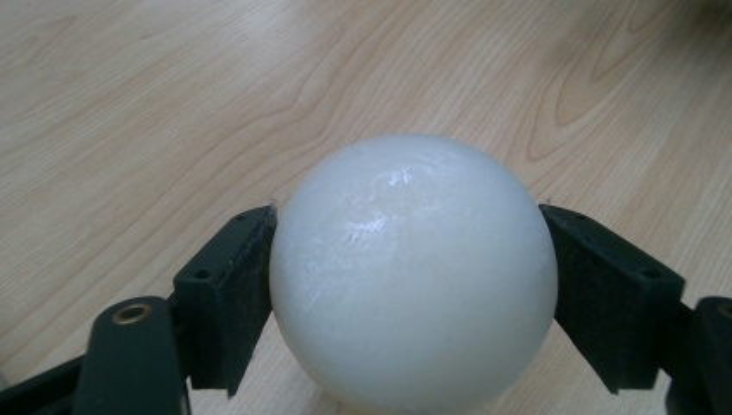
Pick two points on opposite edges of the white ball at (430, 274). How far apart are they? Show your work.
Physical span ≈ 5.9 cm
Edges: (271, 274), (555, 274)
Span in pixels = 555 − 271 = 284 px
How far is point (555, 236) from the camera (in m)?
0.088
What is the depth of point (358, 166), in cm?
8.0
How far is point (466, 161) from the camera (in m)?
0.081
